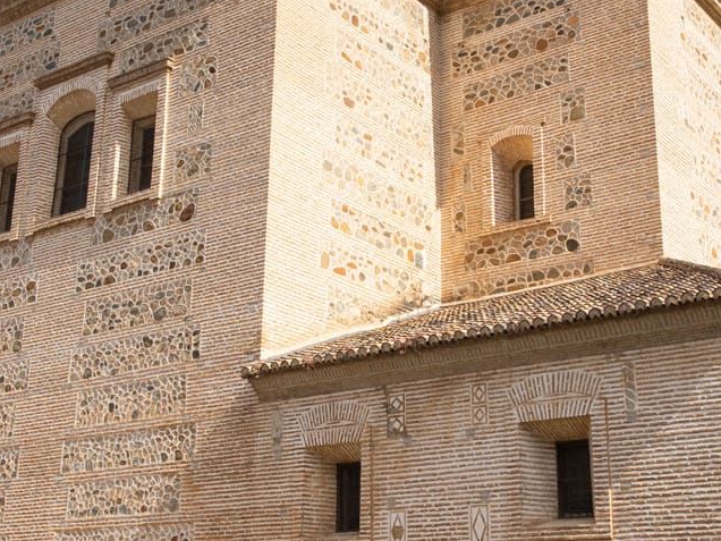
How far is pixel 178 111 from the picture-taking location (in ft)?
48.2

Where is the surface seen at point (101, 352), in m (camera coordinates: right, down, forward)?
(-3.15, 0.99, 14.29)

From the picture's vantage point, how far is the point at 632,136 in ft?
45.7

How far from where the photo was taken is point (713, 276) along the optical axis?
35.8 feet

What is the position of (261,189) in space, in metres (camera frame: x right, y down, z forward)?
(-1.13, -0.92, 13.36)

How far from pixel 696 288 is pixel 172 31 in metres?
8.00

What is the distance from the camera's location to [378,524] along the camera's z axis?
1134 cm

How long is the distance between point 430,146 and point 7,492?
276 inches

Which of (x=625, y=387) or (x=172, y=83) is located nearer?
(x=625, y=387)

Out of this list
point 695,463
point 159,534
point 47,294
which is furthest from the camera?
point 47,294

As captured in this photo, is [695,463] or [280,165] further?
[280,165]

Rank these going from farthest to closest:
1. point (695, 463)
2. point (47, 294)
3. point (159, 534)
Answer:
point (47, 294) → point (159, 534) → point (695, 463)

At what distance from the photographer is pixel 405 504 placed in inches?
442

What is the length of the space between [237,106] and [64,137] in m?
3.55

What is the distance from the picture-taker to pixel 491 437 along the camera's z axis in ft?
35.6

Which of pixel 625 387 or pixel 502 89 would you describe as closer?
pixel 625 387

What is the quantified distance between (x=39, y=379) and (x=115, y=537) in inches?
103

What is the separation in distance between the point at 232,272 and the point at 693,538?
5996 mm

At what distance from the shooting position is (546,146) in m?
14.7

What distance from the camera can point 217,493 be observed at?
1257 cm

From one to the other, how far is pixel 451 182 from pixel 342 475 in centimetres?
500

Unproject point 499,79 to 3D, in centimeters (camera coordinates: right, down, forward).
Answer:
(186, -256, 1556)

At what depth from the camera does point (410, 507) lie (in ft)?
36.7
